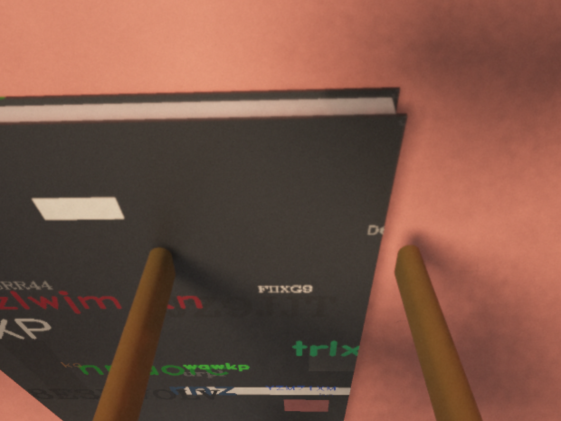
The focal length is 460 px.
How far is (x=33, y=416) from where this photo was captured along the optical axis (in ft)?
0.872

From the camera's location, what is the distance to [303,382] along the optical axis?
0.194m

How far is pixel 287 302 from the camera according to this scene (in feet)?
0.475

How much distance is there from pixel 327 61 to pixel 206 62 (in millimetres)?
24

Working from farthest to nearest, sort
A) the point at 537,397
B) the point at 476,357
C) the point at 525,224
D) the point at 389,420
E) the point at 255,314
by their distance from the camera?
1. the point at 389,420
2. the point at 537,397
3. the point at 476,357
4. the point at 255,314
5. the point at 525,224

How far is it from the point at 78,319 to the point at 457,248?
12.6cm

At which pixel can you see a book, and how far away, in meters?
(232, 231), 0.118 meters

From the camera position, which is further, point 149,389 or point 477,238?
point 149,389

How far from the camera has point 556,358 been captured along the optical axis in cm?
19.6

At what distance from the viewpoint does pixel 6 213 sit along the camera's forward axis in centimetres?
11.4

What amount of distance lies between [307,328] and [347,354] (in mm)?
26

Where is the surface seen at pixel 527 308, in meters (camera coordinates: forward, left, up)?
(0.165, -0.088, -0.035)

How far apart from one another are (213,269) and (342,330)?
0.054 m

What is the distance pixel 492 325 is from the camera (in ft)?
0.573

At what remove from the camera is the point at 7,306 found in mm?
149

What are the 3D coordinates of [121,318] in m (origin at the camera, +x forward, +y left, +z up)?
(0.154, 0.053, -0.036)

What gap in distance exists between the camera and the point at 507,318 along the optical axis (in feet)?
0.559

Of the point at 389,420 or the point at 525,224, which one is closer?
the point at 525,224
